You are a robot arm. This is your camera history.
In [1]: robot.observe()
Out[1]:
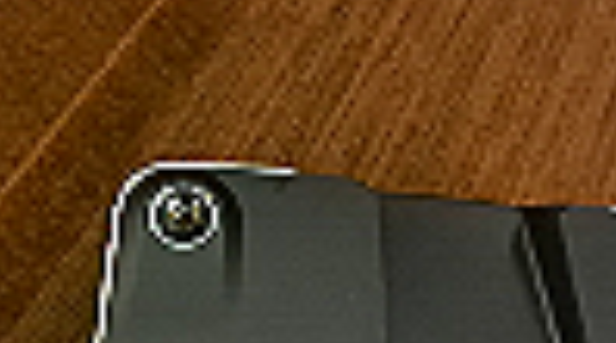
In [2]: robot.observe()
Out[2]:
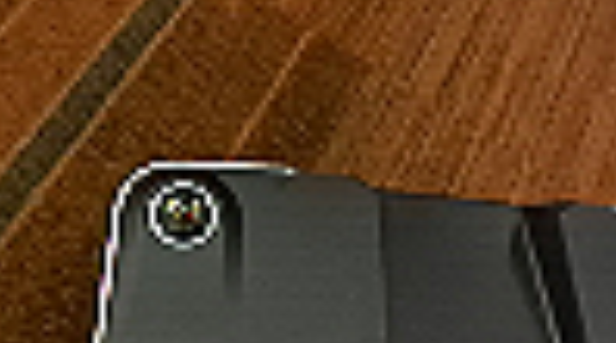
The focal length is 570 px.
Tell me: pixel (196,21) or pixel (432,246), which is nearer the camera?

Between pixel (432,246) and pixel (196,21), the nearer to the camera turns out to be pixel (432,246).

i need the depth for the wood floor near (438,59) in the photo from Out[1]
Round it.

Measured from the camera, the wood floor near (438,59) in the photo from Out[1] is 97 centimetres away.

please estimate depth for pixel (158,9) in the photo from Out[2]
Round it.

Measured from the camera, pixel (158,9) in the photo from Out[2] is 84 centimetres away.

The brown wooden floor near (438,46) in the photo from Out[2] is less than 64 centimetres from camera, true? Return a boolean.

False

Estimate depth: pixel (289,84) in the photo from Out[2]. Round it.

From where the picture was taken, pixel (289,84) in the photo from Out[2] is about 86 centimetres away.

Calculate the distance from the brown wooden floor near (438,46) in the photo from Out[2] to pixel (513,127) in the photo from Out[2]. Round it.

distance from the brown wooden floor near (438,46) in the photo from Out[2] to pixel (513,127) in the photo from Out[2] is roughly 18 centimetres

